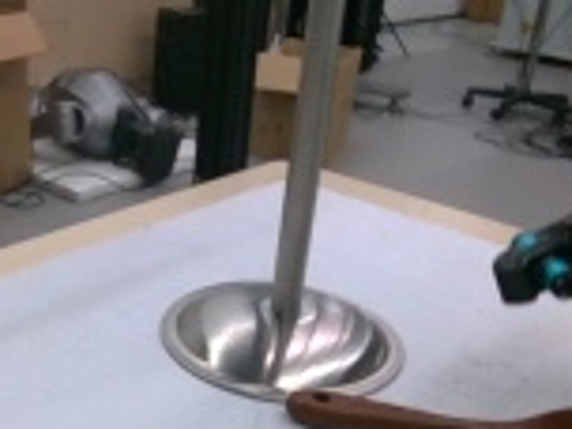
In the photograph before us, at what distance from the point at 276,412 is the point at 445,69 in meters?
4.63

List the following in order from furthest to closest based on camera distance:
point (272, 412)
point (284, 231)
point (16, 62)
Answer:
point (16, 62) > point (284, 231) > point (272, 412)

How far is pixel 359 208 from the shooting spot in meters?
0.75

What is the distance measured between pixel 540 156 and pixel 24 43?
2.09 m

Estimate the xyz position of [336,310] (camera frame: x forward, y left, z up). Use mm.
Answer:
(541, -31, -63)

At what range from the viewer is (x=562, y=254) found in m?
0.41

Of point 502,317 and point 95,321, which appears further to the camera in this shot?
point 502,317

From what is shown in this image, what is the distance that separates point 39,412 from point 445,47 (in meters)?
5.14

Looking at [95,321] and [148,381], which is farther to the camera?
[95,321]

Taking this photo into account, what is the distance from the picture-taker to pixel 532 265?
416 mm

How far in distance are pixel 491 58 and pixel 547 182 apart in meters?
2.19

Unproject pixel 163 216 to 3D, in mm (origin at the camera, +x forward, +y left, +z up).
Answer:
(686, 104, -2)

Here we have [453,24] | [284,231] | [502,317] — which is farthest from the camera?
[453,24]

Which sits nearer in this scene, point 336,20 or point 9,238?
point 336,20

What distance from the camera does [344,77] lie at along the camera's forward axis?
9.950 feet

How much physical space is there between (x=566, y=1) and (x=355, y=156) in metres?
1.79

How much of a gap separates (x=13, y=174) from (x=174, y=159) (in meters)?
0.52

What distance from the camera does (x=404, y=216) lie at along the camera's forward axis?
0.75 m

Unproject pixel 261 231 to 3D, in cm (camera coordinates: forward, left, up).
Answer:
(67.3, 2.2, -1.5)

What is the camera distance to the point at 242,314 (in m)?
0.53

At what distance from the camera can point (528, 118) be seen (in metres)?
4.00

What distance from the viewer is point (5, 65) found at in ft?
7.66

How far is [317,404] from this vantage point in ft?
1.40
